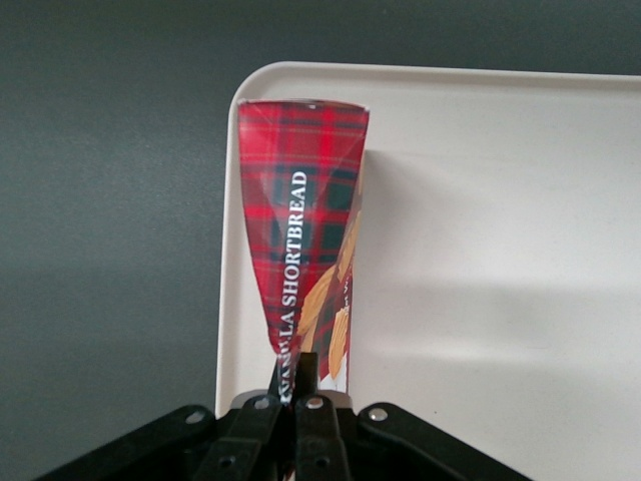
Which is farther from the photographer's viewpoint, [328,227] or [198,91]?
[198,91]

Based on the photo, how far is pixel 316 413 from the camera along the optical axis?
11.0cm

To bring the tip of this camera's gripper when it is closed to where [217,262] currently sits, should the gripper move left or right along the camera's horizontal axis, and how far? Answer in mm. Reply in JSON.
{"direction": "left", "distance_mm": 54}

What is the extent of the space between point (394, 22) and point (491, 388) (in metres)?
0.230

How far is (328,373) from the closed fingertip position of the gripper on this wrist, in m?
0.014

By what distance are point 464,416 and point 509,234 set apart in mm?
114

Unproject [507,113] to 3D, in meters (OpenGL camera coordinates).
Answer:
(0.110, 0.079, -0.232)

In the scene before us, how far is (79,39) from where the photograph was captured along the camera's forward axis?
24.1 cm

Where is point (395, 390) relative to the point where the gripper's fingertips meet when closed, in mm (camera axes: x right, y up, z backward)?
(56, -37, -75)

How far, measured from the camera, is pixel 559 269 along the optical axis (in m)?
0.234

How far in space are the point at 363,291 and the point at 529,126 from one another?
14.1 cm

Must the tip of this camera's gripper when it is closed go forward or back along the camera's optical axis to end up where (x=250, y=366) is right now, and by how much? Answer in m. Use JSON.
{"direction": "forward", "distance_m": 0.078}

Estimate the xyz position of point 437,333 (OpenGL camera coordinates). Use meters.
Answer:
(0.069, -0.053, -0.237)

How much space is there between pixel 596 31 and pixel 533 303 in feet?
0.543

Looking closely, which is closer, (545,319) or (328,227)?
(328,227)

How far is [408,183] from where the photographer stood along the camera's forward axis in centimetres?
23.5

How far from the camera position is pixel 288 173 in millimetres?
121

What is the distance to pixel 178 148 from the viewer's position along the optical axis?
0.241 meters

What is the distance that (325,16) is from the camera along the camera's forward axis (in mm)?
235

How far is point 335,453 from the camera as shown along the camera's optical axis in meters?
0.087

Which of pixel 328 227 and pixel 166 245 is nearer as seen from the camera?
pixel 328 227

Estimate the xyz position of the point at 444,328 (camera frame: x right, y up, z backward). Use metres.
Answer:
(0.074, -0.050, -0.237)

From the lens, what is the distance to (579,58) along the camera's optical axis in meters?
0.231

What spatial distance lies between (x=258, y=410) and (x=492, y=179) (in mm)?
192

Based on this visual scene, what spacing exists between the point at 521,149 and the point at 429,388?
15.5 cm
